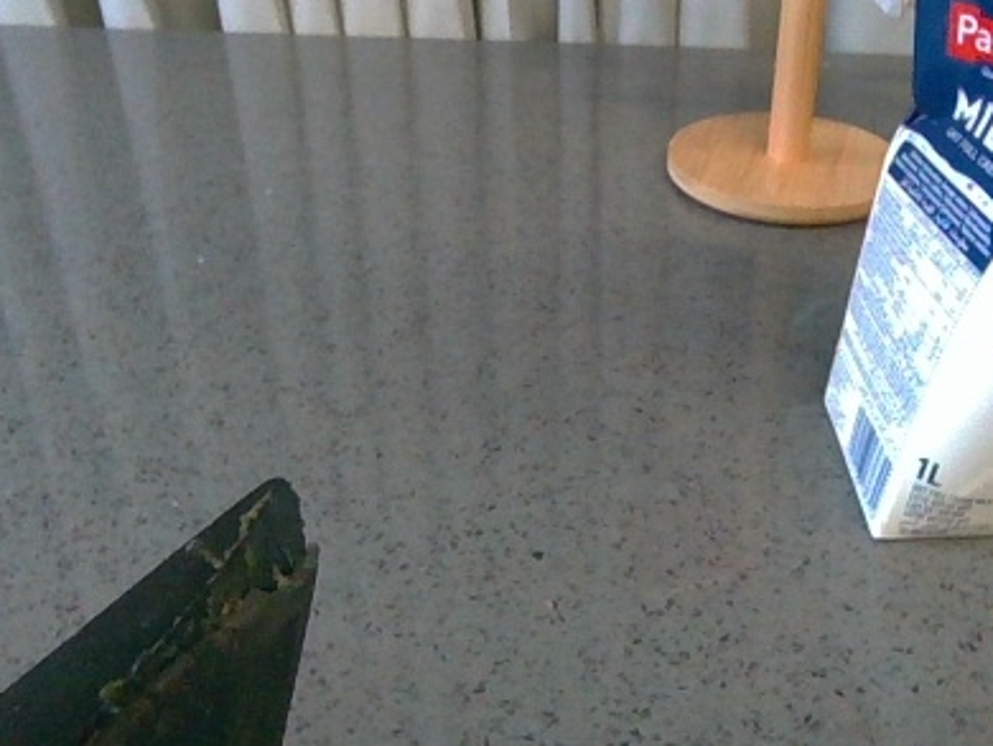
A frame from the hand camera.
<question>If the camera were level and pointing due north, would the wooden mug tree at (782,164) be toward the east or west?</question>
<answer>East.</answer>
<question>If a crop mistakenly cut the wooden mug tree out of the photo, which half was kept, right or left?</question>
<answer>Left.</answer>
